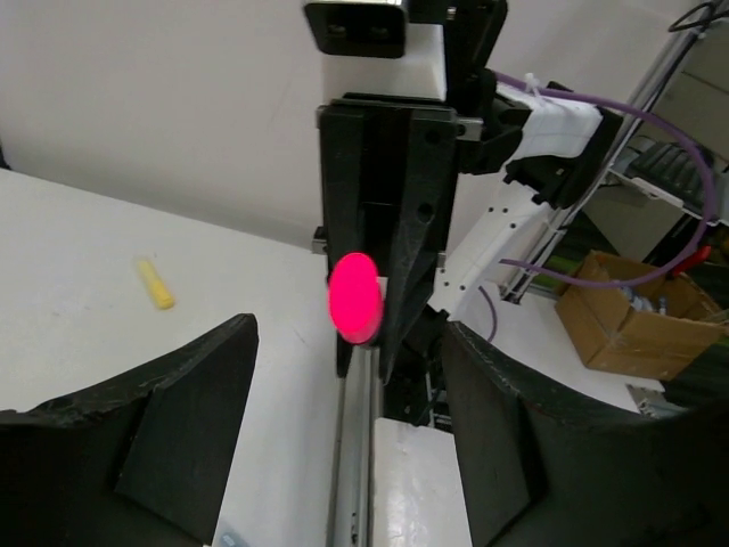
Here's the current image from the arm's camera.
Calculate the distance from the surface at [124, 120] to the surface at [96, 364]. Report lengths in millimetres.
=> 452
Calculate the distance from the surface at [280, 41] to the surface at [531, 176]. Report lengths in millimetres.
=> 437
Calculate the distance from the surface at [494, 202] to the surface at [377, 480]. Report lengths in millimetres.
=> 379
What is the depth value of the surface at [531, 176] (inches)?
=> 21.3
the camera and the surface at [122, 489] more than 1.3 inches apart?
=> yes
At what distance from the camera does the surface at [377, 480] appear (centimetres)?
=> 55.3
